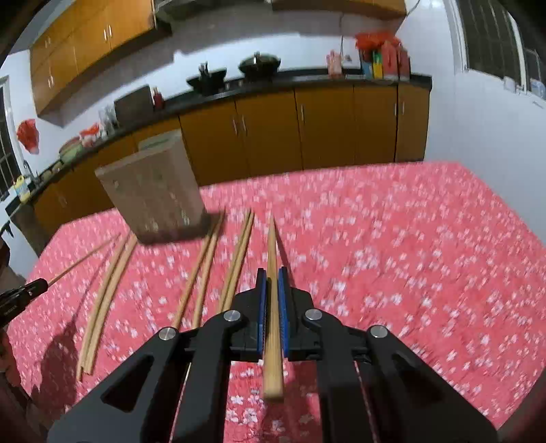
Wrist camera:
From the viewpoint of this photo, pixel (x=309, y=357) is 6.7 cm away.
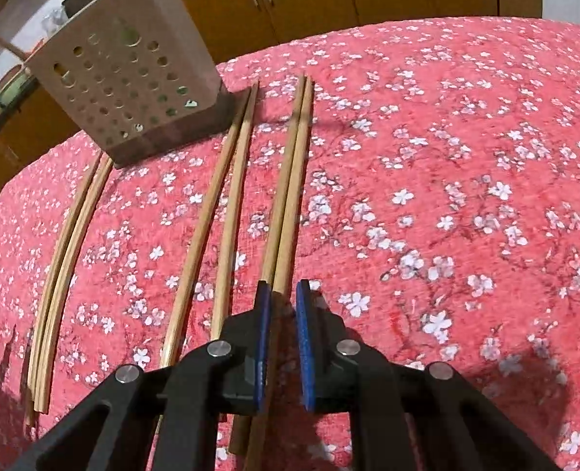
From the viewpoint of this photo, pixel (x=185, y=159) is 22.4 cm away.
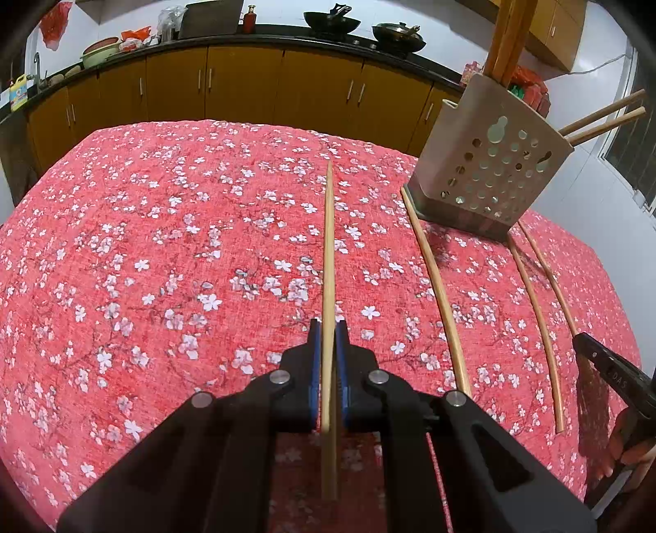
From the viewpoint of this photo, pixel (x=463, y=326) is 15.4 cm away.
